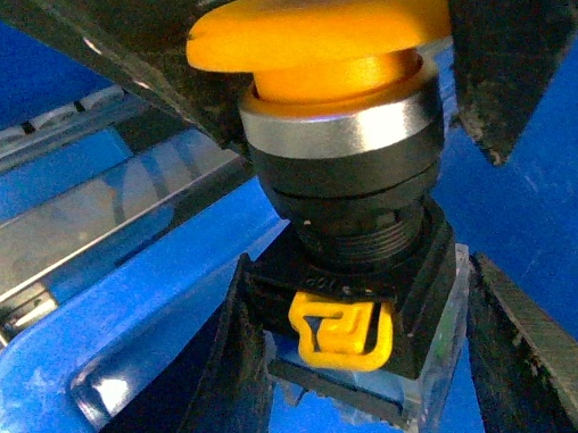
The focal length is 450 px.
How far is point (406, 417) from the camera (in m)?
0.081
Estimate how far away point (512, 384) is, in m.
0.075
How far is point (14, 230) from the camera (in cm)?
24.3
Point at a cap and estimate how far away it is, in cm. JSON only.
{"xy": [324, 19], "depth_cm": 5.5}
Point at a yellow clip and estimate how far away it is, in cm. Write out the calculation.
Location: (340, 326)
Endpoints: (293, 328), (392, 340)
Size in the image = √((392 - 293)² + (340 - 328)²) = 100 px
Physical size ≈ 1.6 cm
Depth = focal length × physical size / size in the image = 450 × 1.6 / 100 = 7.2 cm
